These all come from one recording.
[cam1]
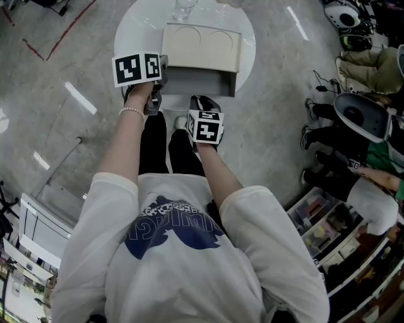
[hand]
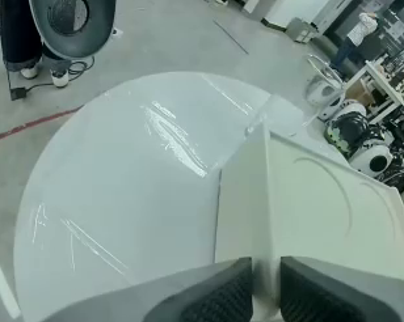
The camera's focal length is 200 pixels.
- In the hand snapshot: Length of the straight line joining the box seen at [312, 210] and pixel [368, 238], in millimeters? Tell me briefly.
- roughly 69 mm
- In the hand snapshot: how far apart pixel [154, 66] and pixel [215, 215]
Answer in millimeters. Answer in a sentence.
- I get 1451 mm.
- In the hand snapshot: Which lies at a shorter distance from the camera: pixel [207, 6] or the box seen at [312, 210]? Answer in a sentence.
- That would be the box seen at [312, 210].
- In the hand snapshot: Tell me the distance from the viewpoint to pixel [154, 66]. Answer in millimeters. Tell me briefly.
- About 1397 mm.
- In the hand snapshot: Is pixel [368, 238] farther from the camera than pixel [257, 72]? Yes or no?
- No.
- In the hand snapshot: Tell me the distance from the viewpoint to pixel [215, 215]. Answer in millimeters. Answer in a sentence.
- I'd estimate 201 mm.
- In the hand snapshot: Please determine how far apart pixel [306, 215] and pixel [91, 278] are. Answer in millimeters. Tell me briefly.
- Roughly 173 mm in a straight line.
